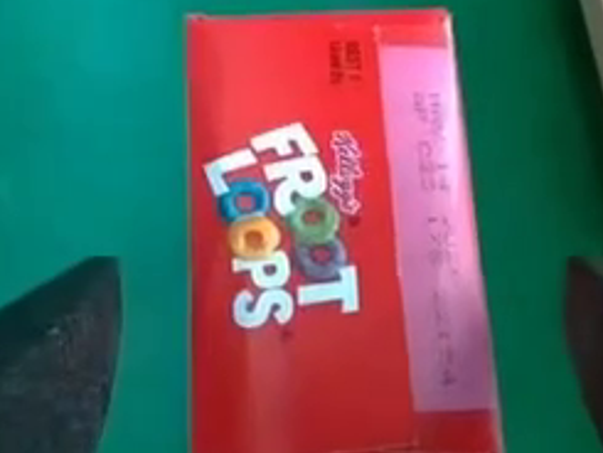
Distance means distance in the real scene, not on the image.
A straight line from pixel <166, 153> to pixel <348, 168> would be 13.3 cm long.
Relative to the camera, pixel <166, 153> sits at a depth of 24.1 cm.
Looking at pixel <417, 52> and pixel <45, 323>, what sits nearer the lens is pixel <45, 323>.
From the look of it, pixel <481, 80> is 25.4 cm from the camera.
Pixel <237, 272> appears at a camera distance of 11.2 cm.
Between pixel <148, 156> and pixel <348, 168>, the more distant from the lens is pixel <148, 156>.
